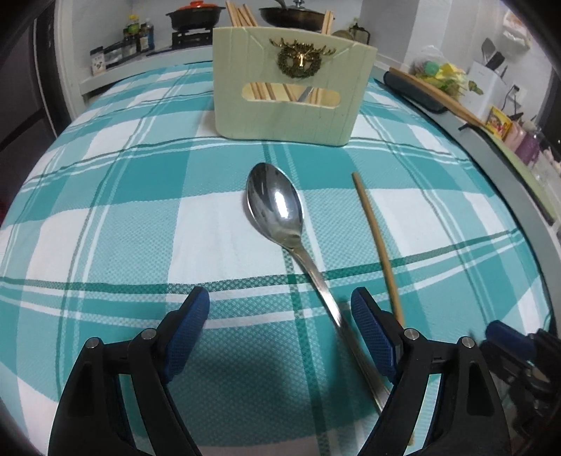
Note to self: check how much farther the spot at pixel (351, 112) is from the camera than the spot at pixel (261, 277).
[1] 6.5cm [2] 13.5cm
1
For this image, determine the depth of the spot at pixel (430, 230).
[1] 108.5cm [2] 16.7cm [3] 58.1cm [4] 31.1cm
2
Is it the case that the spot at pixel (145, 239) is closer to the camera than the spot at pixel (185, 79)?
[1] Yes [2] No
1
